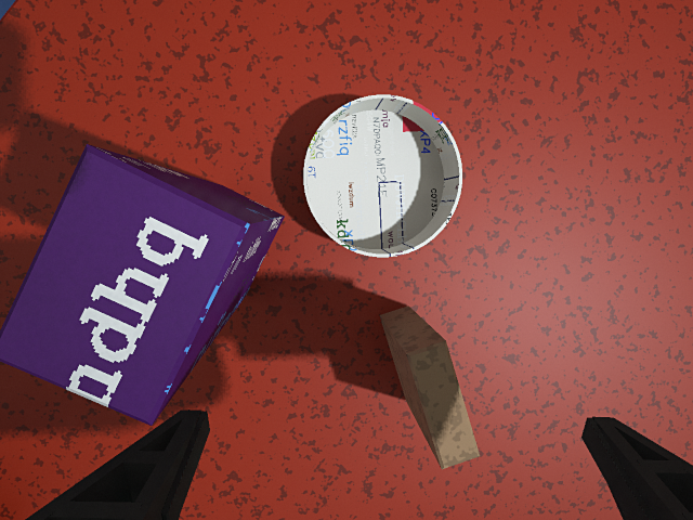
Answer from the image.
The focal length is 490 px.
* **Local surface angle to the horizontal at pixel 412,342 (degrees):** 90°
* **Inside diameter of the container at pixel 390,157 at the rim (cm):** 5 centimeters
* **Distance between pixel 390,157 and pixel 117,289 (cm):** 12 centimeters
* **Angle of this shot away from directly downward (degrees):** 7°
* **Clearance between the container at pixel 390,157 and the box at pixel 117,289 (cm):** 1 centimeter
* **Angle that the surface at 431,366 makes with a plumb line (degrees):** 90°
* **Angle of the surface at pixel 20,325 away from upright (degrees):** 90°
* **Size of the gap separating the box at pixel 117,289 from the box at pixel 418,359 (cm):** 5 centimeters
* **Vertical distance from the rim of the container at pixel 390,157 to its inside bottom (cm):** 2 centimeters
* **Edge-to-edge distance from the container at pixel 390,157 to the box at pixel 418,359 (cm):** 2 centimeters
